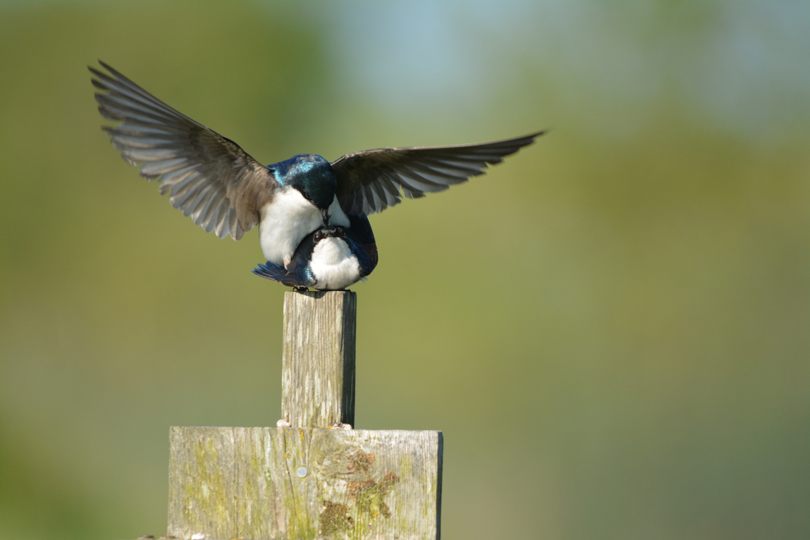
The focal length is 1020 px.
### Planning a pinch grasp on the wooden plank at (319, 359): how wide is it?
around 4.8 cm

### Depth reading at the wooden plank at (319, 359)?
around 67.7 cm

